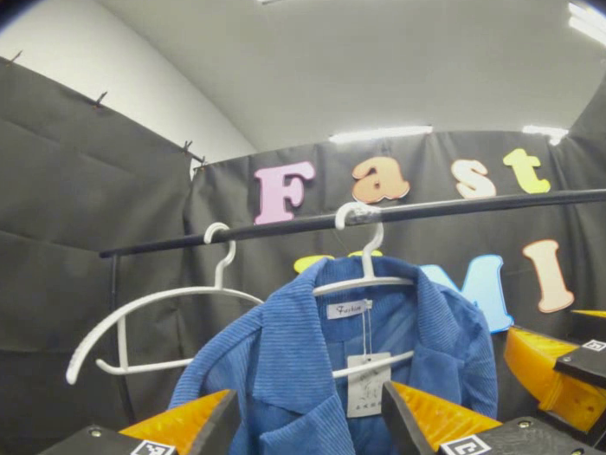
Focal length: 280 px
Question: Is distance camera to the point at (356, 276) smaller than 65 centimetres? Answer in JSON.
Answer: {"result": true}

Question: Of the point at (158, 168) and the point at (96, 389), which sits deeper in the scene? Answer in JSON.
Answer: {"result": "point at (158, 168)"}

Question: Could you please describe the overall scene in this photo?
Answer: A blue corduroy garment with a paper tag hangs on a white hanger from a dark rail, with an empty white hanger to its left. Behind the rail, colourful letters are fixed to a black fabric backdrop beneath a pale ceiling with lights. Orange and black gripper parts with printed square markers reach in along the bottom and right edges.

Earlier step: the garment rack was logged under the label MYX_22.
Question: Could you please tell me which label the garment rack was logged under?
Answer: The garment rack was logged under the label MYX_22.

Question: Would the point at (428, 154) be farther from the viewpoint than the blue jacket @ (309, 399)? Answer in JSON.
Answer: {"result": true}

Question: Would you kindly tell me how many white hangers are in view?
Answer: Two hangers

